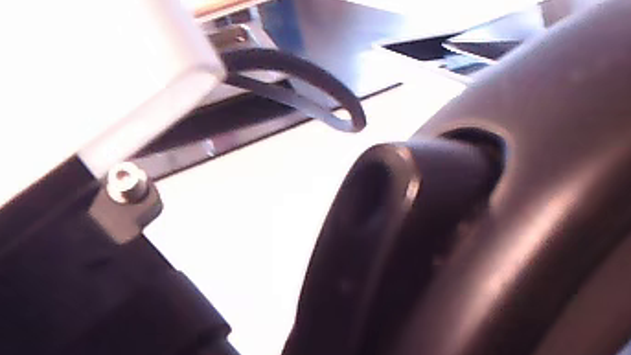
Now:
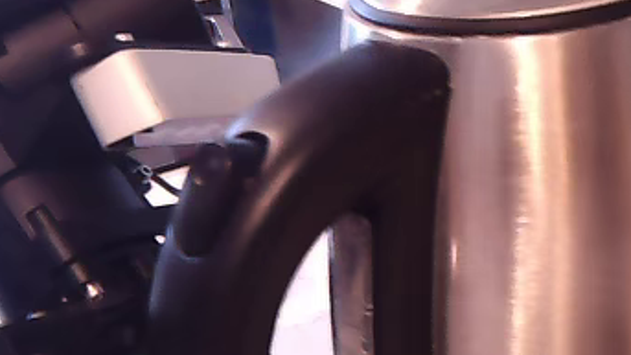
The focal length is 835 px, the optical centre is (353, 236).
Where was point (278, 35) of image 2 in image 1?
[305, 36]
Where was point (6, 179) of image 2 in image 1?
moved
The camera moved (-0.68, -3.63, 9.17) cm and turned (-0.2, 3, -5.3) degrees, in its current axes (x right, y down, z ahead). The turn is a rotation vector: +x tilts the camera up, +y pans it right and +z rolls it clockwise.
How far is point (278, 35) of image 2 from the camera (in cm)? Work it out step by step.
Same point in image 1: (305, 36)
Lens distortion: small
With the camera's turn undone = (305, 36) rotated by (0.2, -3, 5.3) degrees = (280, 27)
Shift in y = 27 - 35 = -8 px, too small to triangulate
Depth ≈ 93.3 cm
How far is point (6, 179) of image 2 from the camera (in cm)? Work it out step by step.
Same point in image 1: it moved, so can't triangulate
Depth ≈ 25.3 cm
